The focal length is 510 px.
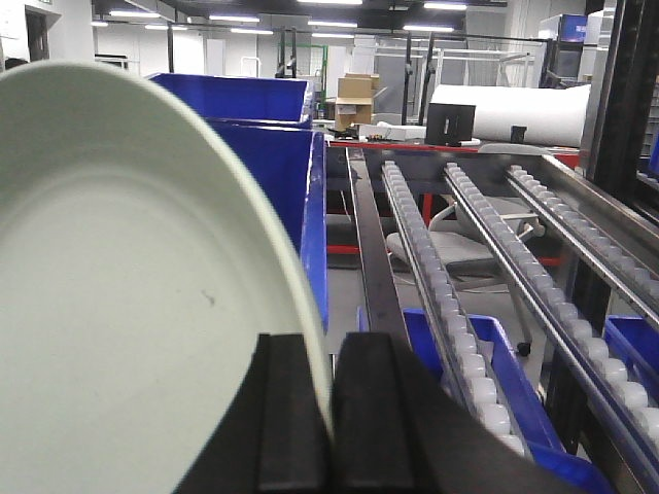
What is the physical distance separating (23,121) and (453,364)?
0.464 meters

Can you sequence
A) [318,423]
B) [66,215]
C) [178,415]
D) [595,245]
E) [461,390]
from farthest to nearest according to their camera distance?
1. [595,245]
2. [461,390]
3. [66,215]
4. [178,415]
5. [318,423]

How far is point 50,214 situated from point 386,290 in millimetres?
452

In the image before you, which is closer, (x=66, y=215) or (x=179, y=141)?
(x=179, y=141)

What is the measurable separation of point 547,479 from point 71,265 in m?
0.173

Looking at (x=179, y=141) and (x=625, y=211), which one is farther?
(x=625, y=211)

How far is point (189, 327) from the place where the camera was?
0.170 m

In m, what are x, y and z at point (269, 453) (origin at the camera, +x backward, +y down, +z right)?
(-0.080, 0.035, -0.009)

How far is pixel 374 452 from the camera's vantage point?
0.079 meters

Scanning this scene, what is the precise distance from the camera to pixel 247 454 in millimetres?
80

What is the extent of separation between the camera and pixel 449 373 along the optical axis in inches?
21.37

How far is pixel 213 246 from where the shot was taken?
167 mm

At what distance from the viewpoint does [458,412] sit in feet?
0.285

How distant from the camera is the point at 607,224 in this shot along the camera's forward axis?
927mm

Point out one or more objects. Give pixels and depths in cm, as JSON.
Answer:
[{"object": "green plate", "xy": [135, 310], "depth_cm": 17.9}]

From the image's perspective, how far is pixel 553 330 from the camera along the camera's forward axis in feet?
2.062

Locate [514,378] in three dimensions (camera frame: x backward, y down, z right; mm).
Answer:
(-1106, 320, 400)

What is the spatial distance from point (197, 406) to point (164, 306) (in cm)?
3.5
